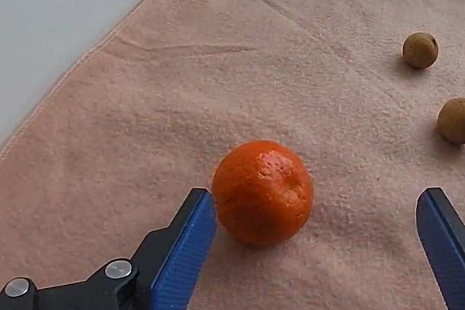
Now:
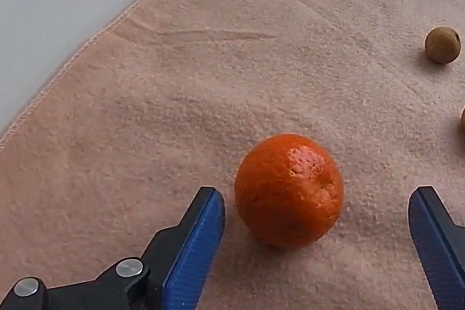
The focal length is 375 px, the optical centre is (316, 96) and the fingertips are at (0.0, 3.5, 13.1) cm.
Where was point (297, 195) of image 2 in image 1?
[265, 195]
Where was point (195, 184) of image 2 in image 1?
[180, 188]
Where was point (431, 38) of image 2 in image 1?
[408, 43]
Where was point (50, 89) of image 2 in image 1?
[46, 105]
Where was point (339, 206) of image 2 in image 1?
[308, 206]
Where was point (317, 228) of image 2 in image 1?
[286, 227]
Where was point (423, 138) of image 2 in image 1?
[398, 141]
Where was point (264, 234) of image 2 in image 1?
[238, 233]
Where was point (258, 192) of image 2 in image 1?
[230, 194]
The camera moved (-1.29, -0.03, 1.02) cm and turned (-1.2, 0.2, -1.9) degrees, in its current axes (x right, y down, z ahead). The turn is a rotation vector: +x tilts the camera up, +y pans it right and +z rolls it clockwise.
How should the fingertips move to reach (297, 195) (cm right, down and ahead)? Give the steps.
In image 1: (265, 195)
Lens distortion: small
With the camera's turn undone = (265, 195) rotated by (1.2, -0.2, 1.9) degrees = (261, 185)
Parallax in x = 261 - 297 = -36 px
Pixels from centre = 261 - 316 = -55 px
Depth = (focal length × move right - pixels from centre × move ahead) / parallax = (375 × (-1.29) - (-55) × 1.02) / (-36) = (-483.75 - (-56.1)) / (-36) = -427.65 / (-36) = 11.9 cm
Right of the camera = (x - centre x) × depth / focal length = (297 - 316) × 11.9 / 375 = -0.6 cm
Down from the camera = (y - centre y) × depth / focal length = (195 - 96) × 11.9 / 375 = 3.1 cm
From the fingertips = (right, down, depth) - fingertips = (-0.6, 3.1, 11.9) - (0.0, 3.5, 13.1) = (-0.6, -0.4, -1.2) cm
Between the fingers? yes
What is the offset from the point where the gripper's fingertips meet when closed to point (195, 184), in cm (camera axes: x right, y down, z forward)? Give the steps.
In image 1: (180, 188)
Lens distortion: too large to triangulate
Depth ≈ 14.2 cm
Right of the camera ≈ -4.8 cm
Down from the camera ≈ 3.5 cm
From the fingertips = (right, down, depth) - fingertips = (-4.8, 3.5, 14.2) - (0.0, 3.5, 13.1) = (-4.8, 0.0, 1.1) cm
Between the fingers? maybe
